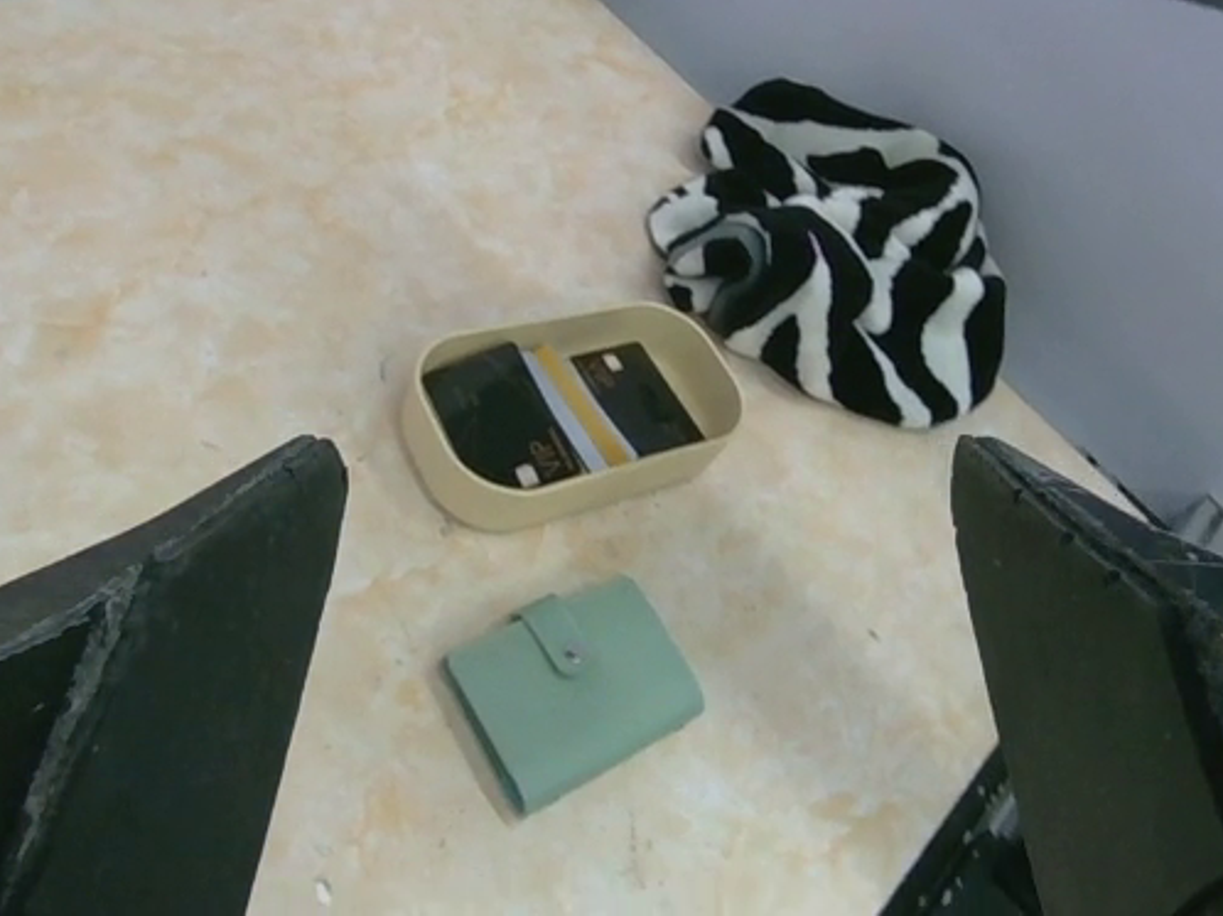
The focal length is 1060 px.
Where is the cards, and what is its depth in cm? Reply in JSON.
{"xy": [556, 408], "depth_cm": 57.0}
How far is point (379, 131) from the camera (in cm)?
70.0
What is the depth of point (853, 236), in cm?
72.5
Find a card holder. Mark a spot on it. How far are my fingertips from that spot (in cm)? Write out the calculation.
Where the fingertips would meet: at (643, 465), depth ≈ 14.9 cm
Card holder: at (575, 691), depth ≈ 47.7 cm
Forward = object depth - fingertip depth = 47.7 - 14.9 = 32.8 cm
Right of the fingertips ≈ -3.1 cm
Down from the fingertips ≈ 14.5 cm
Straight-line distance = √(forward² + right² + down²) = √(32.8² + (-3.1)² + 14.5²) = 36.0 cm
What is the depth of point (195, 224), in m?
0.584
